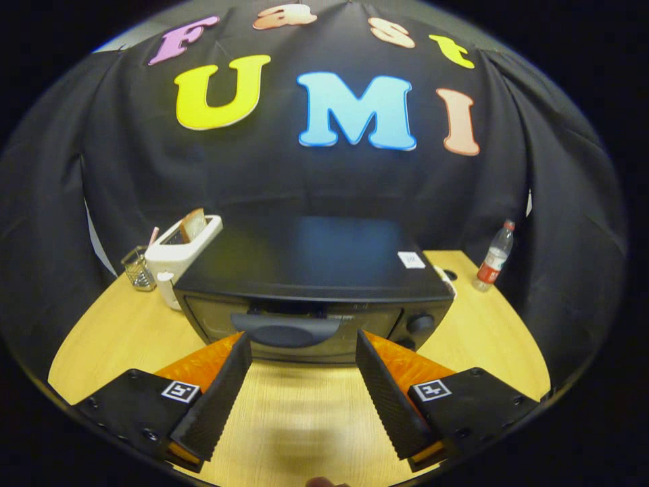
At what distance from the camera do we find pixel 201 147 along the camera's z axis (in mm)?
554

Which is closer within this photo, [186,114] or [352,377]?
[352,377]

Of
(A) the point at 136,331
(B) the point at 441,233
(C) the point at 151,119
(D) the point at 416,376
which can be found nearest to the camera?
(D) the point at 416,376

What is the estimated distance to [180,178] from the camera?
58.6 cm

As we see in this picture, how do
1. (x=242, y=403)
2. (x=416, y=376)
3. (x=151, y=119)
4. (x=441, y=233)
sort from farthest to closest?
(x=441, y=233), (x=151, y=119), (x=242, y=403), (x=416, y=376)

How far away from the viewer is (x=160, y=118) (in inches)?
18.14

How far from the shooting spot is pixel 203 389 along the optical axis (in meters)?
0.062

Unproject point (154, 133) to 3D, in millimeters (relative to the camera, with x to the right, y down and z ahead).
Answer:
(-583, -452, 481)

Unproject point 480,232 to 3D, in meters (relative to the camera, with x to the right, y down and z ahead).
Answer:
(0.680, -0.058, 0.763)

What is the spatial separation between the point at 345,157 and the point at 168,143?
605mm

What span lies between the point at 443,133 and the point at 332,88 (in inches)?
16.61

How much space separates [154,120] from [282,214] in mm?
650

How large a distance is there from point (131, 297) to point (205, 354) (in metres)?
0.491

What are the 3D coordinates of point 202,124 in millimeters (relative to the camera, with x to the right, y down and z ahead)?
(-378, -443, 508)

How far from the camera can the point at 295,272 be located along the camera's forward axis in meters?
0.243

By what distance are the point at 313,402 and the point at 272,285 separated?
21.7 cm

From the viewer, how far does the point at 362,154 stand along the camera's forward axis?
0.631 metres

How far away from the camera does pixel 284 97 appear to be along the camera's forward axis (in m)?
0.519

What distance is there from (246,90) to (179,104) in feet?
0.785

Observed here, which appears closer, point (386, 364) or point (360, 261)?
point (386, 364)

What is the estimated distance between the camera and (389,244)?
1.048ft

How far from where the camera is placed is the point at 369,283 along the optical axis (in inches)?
9.02

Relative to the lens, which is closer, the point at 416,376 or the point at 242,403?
the point at 416,376
